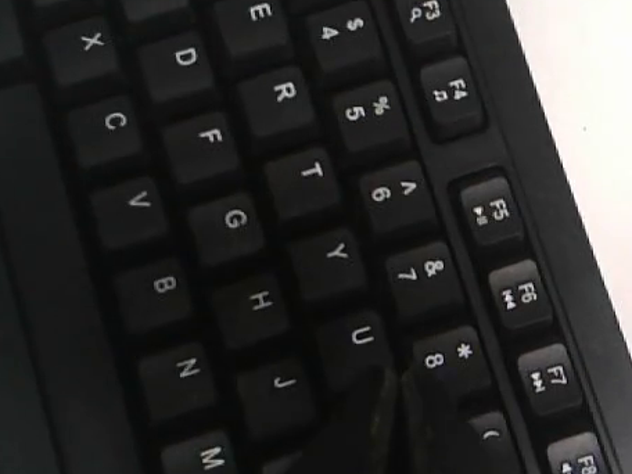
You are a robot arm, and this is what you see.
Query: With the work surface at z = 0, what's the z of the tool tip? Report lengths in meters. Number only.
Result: 0.045
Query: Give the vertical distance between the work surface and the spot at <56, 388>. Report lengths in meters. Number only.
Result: 0.016
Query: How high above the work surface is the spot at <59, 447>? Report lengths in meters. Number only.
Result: 0.015
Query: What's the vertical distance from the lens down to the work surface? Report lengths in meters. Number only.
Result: 0.168
